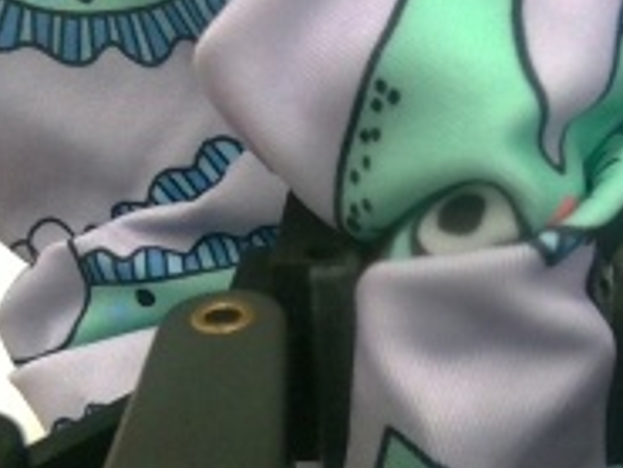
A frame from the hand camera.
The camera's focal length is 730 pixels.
Prompt: Out of the spot at (180, 126) and the cloth at pixel (476, 129), which is closer in?
Response: the cloth at pixel (476, 129)

Prompt: What depth does the camera see the spot at (213, 314) at?
Response: 8.4 cm

Prompt: Quick one: the spot at (237, 392) nearer the lens than the spot at (69, 388)?
Response: yep

Prompt: Can you tell me whether the spot at (523, 85) or the spot at (58, 146) is closer to the camera?
Response: the spot at (523, 85)

Prompt: Guess how far the spot at (260, 321) is from the lens.
Response: 8.0 cm

Prompt: In the actual world, the cloth at pixel (476, 129) is how far from the spot at (213, 314)?
Response: 3.6 cm

